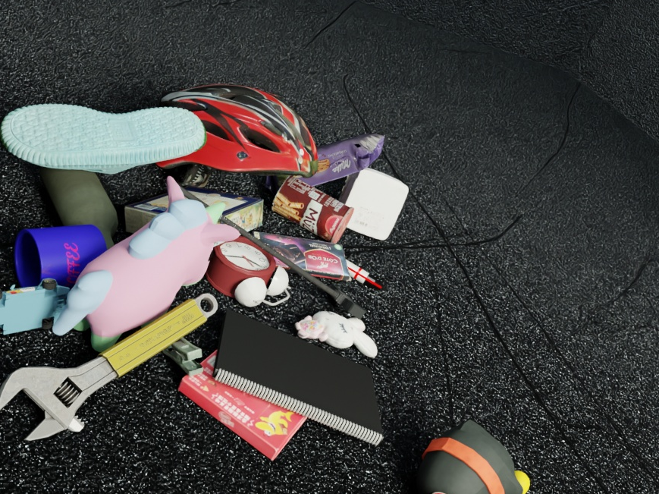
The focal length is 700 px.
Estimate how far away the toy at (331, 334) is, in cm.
94.4
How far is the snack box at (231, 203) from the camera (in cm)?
99.6
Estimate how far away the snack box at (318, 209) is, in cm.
116.2
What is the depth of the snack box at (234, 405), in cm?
79.4
